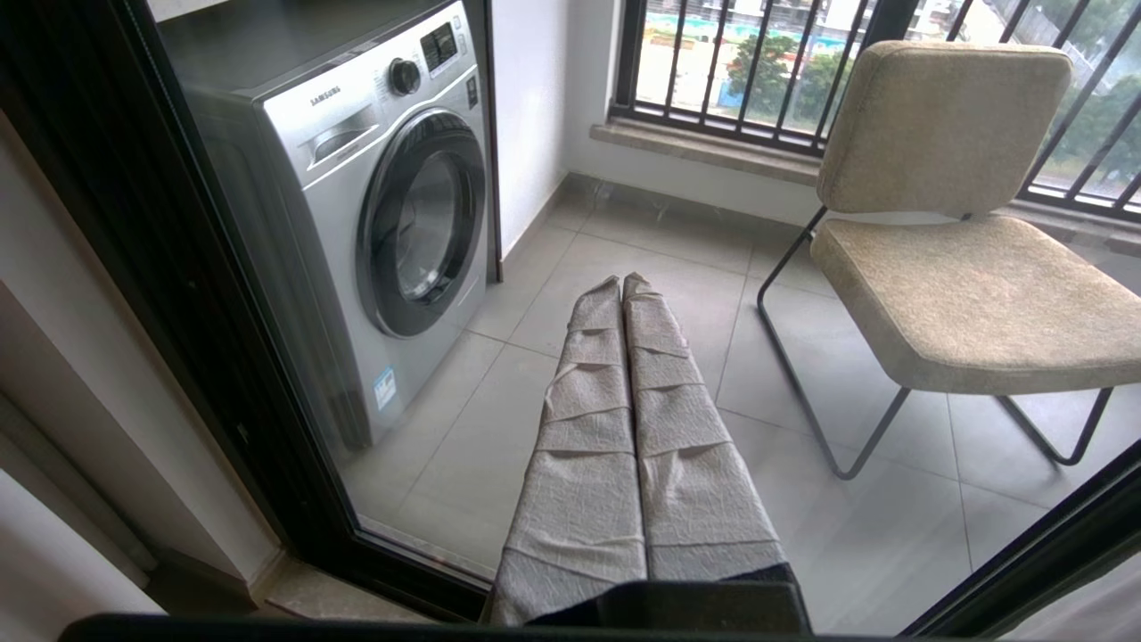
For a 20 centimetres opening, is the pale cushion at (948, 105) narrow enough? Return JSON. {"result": false}
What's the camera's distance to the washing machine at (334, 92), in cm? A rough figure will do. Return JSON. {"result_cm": 87}
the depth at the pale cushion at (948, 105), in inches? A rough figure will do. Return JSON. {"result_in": 51}
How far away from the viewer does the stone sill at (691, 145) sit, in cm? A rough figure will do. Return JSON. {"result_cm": 189}
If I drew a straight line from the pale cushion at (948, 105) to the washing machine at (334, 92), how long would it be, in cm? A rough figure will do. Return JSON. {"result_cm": 129}
